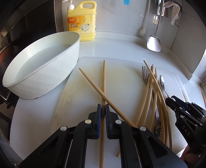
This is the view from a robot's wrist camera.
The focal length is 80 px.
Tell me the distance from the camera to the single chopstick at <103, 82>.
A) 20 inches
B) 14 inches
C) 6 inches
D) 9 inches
C
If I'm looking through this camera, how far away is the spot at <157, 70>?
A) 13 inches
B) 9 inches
B
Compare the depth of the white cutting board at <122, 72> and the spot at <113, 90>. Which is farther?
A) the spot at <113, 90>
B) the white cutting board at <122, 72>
B
